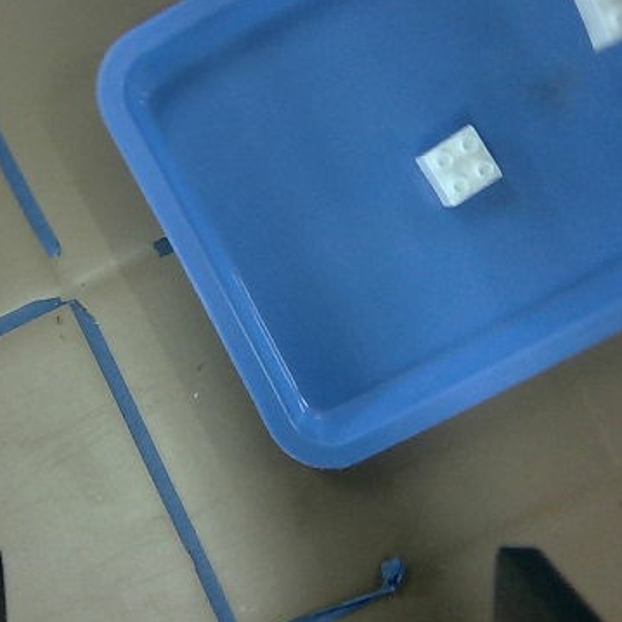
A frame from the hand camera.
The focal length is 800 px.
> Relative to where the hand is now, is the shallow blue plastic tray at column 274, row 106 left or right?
Confirmed: right.
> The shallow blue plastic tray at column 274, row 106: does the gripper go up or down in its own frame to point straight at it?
Move the gripper up.
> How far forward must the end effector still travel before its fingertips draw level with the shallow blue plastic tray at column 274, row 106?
32.2 centimeters.
